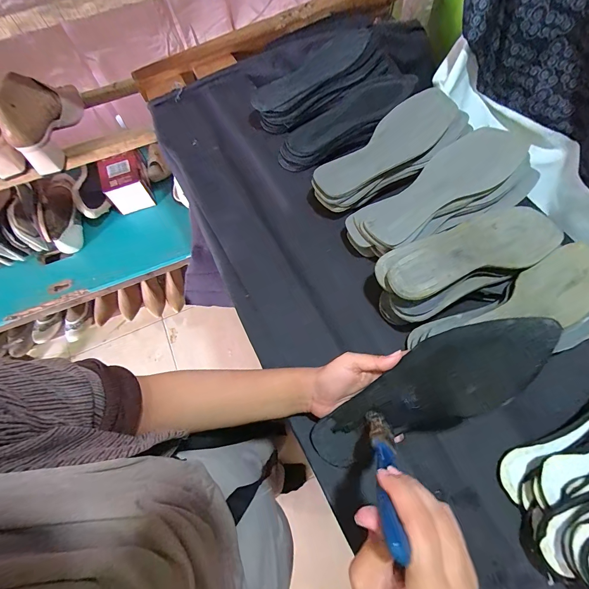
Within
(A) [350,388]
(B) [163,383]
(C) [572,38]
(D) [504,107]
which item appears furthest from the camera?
(D) [504,107]

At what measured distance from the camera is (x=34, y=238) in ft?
2.64

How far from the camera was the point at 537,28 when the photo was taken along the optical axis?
0.54 metres

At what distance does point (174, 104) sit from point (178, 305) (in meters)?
0.71

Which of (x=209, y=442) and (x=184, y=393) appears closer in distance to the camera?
(x=184, y=393)

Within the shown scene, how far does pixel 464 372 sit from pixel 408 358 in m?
0.05

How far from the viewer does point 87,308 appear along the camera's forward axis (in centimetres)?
112.3

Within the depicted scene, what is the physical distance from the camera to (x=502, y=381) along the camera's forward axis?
28.7 cm

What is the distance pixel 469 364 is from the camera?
0.978 ft

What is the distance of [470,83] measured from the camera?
63.2cm

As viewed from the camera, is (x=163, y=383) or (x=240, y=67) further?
(x=240, y=67)

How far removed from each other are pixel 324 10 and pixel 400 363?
81.3 cm

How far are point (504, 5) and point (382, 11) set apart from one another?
358 mm

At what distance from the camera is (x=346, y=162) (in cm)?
47.3

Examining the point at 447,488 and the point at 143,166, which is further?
the point at 143,166

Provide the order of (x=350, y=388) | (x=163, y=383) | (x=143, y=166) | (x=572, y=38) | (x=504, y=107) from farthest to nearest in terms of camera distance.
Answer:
(x=143, y=166)
(x=504, y=107)
(x=572, y=38)
(x=163, y=383)
(x=350, y=388)

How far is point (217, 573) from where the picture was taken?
24.6 cm

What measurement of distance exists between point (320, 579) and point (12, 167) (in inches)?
51.50

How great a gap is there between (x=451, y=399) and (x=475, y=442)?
10.9 centimetres

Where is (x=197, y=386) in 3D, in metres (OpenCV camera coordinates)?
(-0.112, 0.107, 0.372)

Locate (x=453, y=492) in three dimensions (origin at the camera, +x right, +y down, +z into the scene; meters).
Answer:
(0.178, 0.223, 0.361)

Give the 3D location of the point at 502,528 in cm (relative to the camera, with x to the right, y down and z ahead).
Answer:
(21.9, 24.6, 33.9)

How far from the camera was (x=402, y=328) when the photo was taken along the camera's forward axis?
0.42 meters
